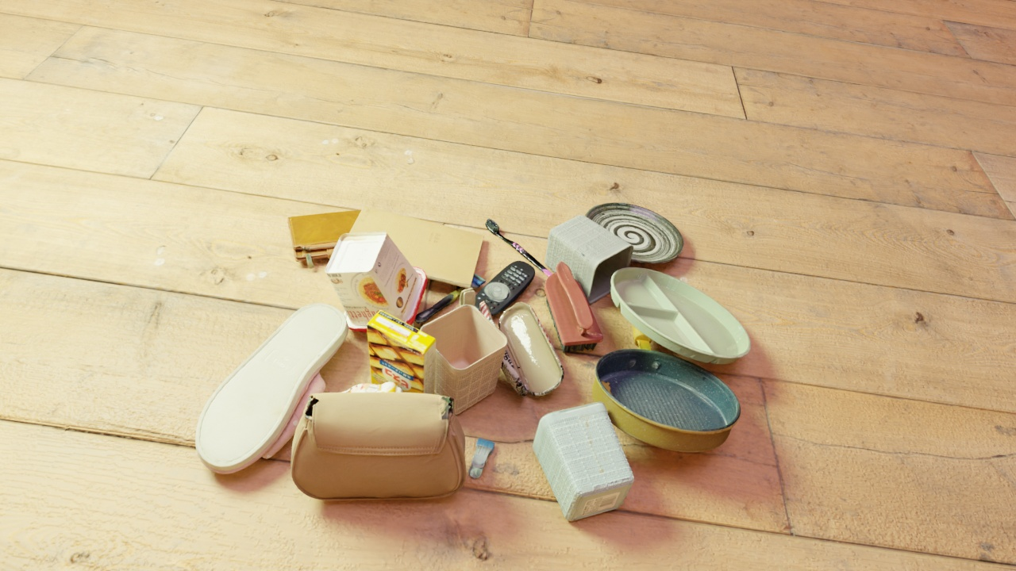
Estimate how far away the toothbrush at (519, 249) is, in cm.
122.7
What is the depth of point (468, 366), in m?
0.939
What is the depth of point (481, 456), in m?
0.927
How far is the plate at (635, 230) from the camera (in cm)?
127.3
